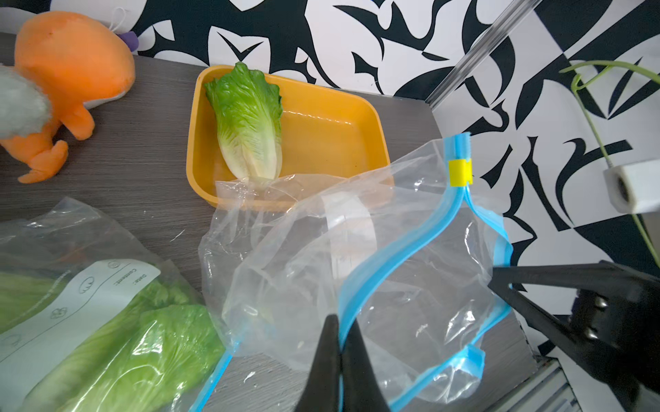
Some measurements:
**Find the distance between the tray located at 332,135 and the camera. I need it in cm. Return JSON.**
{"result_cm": 52.0}

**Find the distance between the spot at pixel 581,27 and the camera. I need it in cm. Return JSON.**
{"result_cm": 45.9}

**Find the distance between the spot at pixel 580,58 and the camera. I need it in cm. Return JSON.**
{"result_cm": 46.5}

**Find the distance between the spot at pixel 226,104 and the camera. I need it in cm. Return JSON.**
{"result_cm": 34.2}

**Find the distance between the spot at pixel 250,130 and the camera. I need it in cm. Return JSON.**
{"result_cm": 34.5}

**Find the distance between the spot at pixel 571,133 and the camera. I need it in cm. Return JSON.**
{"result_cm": 48.5}

